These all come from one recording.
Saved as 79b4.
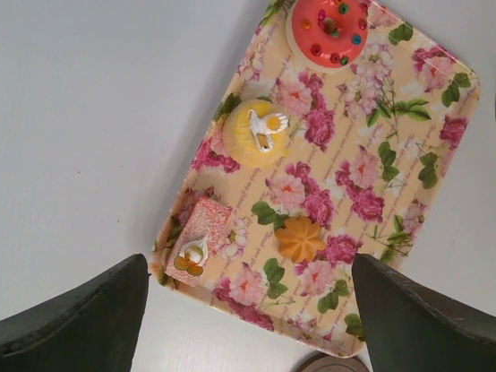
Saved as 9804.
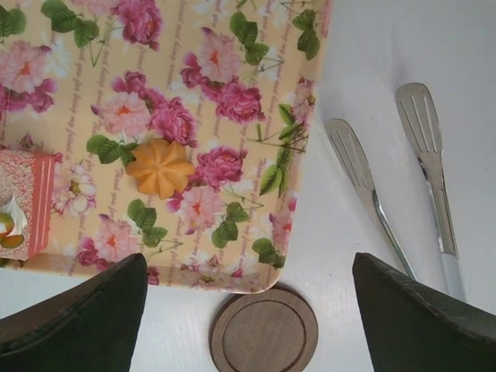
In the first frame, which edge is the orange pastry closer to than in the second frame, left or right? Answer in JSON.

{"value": "right"}

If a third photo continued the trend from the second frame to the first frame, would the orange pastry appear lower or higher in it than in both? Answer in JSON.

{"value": "lower"}

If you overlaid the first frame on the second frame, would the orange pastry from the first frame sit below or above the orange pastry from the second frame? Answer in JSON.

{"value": "below"}

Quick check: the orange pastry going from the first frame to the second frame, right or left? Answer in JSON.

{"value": "left"}

